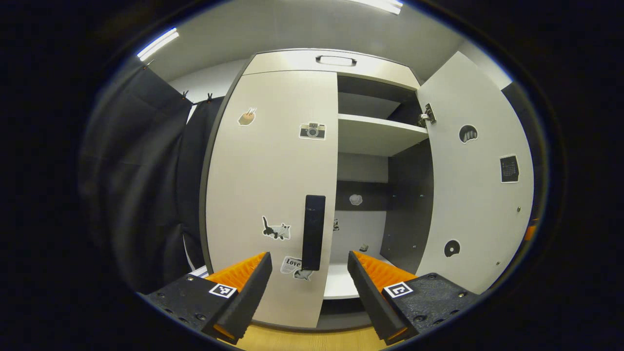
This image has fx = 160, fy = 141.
The distance from point (350, 177) to the pale cabinet door located at (273, 195) is 39cm.
From the lens, the pale cabinet door located at (273, 195) is about 26cm away.
When point (350, 177) and point (369, 108) are compared by camera distance, the farther is point (350, 177).
The camera depth at point (259, 132) is 28cm.
